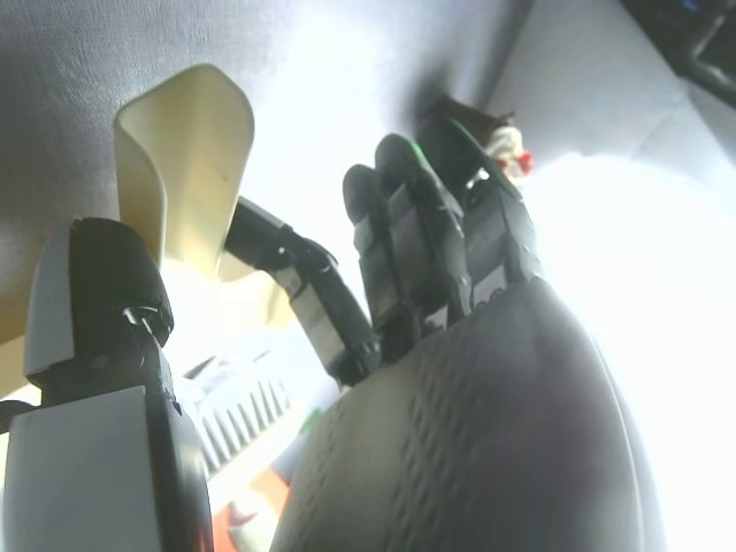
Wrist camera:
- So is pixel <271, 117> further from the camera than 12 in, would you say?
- nope
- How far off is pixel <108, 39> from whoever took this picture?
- about 0.097 m
